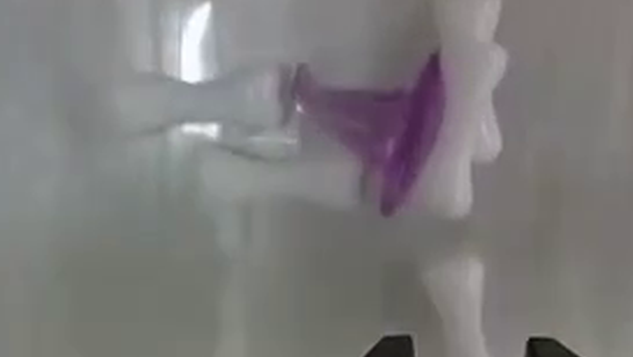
Is the spot at (304, 128) less than 5 cm out from the lens? Answer in JSON.
=> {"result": false}
From the camera's point of view, is the spot at (457, 321) more than 6 cm away? Answer in JSON.
=> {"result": true}
For this image, determine the depth of the spot at (105, 253). (Unit: cm) Answer in JSON.
=> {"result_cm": 12.2}
please estimate depth for the spot at (42, 40)
(Unit: cm) Answer in JSON.
=> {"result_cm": 11.9}
Can you tell how far the spot at (117, 328) is from the camera (cm)? Answer in JSON.
=> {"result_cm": 12.3}
The spot at (233, 212) is how far from the camera (cm)? Answer in JSON.
=> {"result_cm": 12.0}
Estimate depth: the spot at (79, 212). (Unit: cm) Answer in JSON.
=> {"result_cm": 12.1}
